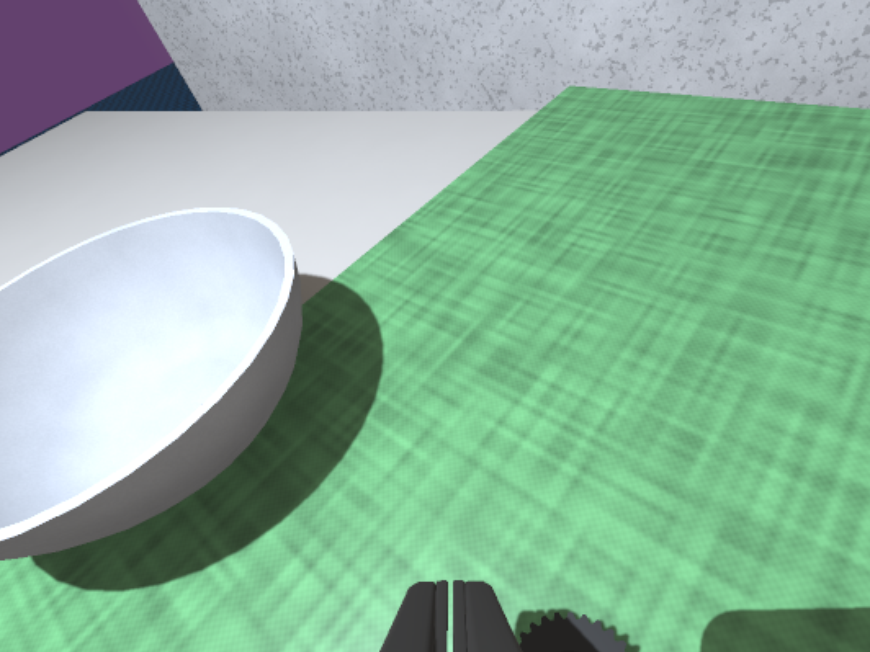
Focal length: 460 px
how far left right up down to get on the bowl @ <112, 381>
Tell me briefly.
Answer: Move 13.3 cm to the left and 1.4 cm up to align with the bowl @ <112, 381>.
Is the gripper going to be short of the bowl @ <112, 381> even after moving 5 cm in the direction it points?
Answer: Yes
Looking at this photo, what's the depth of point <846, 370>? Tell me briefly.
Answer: 13.2 cm from the camera.
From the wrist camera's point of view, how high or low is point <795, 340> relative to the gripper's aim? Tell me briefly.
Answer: Offset is 3.4 cm up.
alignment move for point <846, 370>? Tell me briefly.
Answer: Shift it 11.4 cm to the right and 2.6 cm up.
